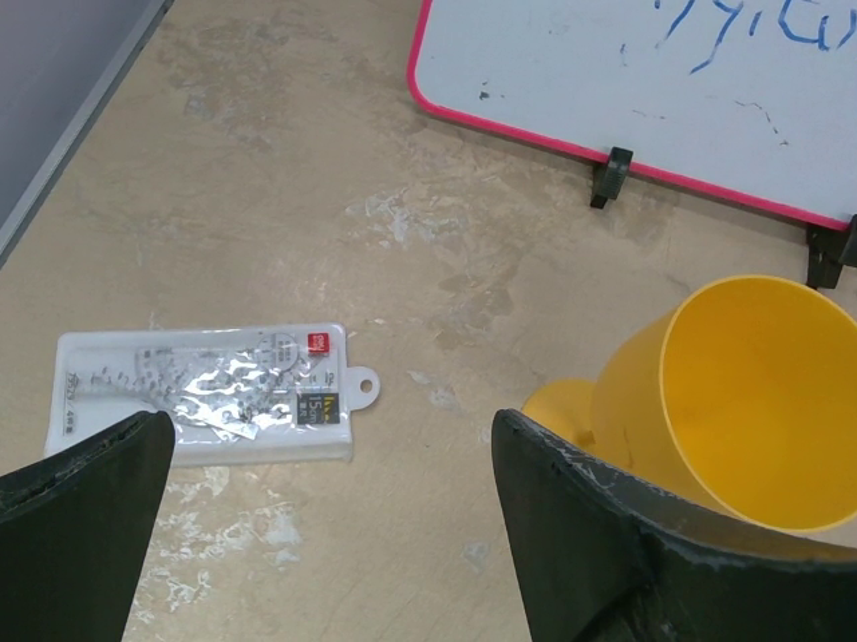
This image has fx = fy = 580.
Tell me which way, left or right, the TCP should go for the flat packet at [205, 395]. left
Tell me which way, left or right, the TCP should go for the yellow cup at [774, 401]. right
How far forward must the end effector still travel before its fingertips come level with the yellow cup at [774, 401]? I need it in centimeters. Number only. 5.2
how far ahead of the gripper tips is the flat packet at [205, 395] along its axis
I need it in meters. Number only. 0.118
